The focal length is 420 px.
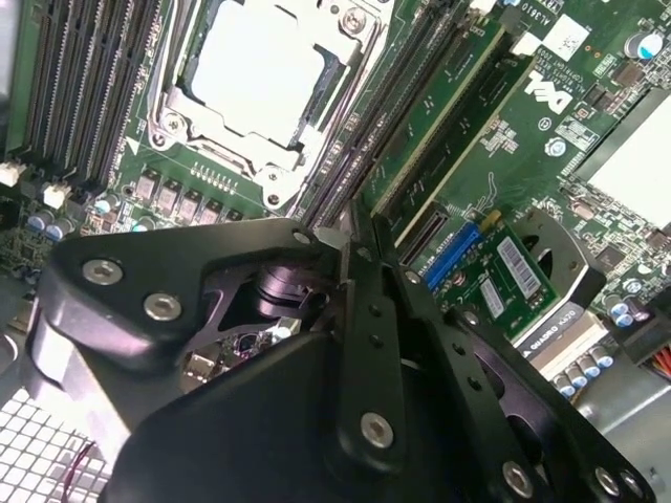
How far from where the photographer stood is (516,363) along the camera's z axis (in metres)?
0.108

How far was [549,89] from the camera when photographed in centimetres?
16.3

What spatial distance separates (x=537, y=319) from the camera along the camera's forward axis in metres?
0.132

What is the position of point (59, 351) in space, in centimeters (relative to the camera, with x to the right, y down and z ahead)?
(-4.8, 1.8, 7.2)

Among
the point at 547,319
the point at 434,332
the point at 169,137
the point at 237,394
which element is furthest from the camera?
the point at 169,137

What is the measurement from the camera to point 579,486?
0.077 m

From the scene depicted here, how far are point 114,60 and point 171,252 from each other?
121mm

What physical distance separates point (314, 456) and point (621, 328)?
0.710ft

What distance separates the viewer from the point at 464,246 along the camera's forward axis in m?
0.189

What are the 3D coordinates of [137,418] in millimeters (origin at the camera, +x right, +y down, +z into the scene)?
(-30, 26, 63)

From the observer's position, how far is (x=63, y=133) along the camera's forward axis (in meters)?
0.178

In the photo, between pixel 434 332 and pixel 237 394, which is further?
pixel 434 332

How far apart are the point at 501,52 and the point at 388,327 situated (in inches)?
4.41

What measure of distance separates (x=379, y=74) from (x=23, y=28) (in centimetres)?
14.0

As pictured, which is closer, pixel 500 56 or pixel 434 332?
pixel 434 332

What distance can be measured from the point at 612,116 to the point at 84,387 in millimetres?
198

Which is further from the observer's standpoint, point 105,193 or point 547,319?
point 105,193

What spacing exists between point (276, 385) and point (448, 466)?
0.033 m

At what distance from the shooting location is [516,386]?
0.102 meters

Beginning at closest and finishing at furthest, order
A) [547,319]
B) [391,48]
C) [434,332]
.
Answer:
[434,332] → [547,319] → [391,48]

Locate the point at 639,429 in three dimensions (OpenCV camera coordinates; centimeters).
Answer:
(15.3, 9.1, 20.6)

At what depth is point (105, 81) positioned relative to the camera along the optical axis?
16.8 cm

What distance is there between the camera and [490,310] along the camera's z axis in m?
0.154
